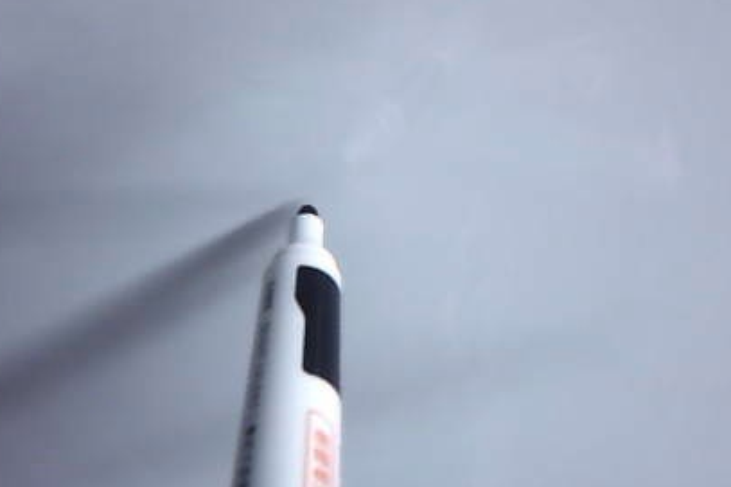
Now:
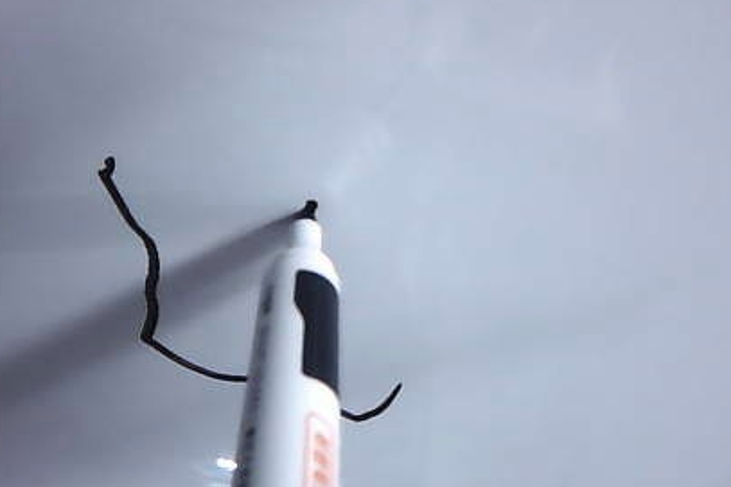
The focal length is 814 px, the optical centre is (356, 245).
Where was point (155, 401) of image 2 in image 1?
hidden
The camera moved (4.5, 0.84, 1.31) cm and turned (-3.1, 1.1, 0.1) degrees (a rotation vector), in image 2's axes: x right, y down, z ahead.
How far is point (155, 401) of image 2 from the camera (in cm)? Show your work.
In image 1: hidden, so can't triangulate
Depth by eye ≈ 23.0 cm
